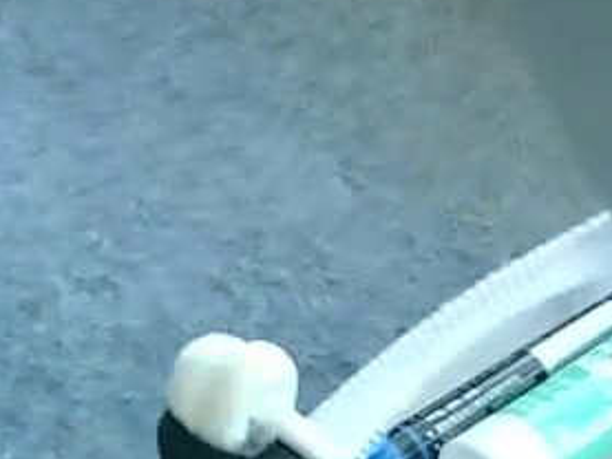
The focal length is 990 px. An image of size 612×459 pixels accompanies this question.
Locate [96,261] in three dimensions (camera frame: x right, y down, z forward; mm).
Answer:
(-72, 11, 342)

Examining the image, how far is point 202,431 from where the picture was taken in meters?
0.112

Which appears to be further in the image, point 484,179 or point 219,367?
point 484,179

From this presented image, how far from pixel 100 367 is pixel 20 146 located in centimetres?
9.5

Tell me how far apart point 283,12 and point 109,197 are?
13.1 centimetres

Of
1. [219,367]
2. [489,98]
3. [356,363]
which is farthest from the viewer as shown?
[489,98]

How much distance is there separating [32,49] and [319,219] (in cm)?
13.0

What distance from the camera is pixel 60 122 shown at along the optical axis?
37.6 cm

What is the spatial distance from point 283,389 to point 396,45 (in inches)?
13.76

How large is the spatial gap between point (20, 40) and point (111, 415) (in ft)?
0.544

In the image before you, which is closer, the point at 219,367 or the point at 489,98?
the point at 219,367

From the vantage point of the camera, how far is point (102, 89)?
391 mm

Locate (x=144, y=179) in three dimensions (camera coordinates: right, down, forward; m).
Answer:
(-0.059, -0.018, 0.369)

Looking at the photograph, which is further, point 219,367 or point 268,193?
point 268,193

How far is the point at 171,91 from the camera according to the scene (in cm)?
39.9

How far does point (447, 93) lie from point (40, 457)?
236 millimetres

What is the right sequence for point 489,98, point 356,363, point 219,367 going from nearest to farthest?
point 219,367
point 356,363
point 489,98

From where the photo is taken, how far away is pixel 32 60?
39.1cm

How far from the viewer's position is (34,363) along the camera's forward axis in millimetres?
313

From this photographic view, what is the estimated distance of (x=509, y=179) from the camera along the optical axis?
413mm

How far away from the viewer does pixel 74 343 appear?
32.1cm

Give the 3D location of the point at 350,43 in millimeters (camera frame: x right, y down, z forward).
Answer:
(19, -80, 440)

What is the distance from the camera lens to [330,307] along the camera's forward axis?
0.353m
